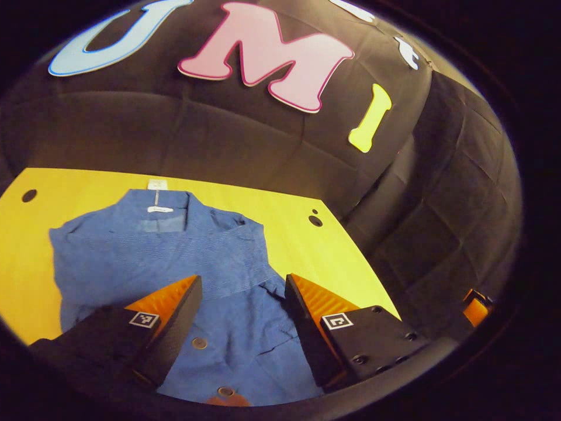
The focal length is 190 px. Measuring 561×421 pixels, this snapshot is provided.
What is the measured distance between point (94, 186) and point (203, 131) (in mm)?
337

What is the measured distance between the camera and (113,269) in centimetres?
17.9

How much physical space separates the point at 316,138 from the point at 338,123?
9.3 cm

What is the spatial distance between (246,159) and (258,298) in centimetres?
41.7

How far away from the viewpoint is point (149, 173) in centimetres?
43.2

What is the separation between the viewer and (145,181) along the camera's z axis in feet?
1.351

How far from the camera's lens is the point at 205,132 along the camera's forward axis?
0.405 meters

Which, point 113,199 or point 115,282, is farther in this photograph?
point 113,199

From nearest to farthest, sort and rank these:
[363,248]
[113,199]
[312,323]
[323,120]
[312,323] → [113,199] → [323,120] → [363,248]

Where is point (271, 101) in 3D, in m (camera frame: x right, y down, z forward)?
(-0.008, -0.306, 0.391)

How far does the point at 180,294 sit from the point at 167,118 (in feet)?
1.447

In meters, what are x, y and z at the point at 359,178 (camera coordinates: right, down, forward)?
(0.340, -0.154, 0.738)

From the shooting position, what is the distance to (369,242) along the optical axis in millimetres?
947

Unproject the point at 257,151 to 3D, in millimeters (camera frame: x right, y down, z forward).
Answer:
(-61, -193, 507)

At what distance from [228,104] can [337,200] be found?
636 millimetres

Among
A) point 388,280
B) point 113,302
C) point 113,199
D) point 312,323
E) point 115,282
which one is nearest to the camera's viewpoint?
point 312,323

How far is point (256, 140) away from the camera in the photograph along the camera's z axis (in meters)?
0.477

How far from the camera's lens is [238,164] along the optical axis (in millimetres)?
523

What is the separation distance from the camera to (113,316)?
0.047 meters

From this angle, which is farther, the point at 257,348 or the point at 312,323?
the point at 257,348

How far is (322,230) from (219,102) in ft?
1.643

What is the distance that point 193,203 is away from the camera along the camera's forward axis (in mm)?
397
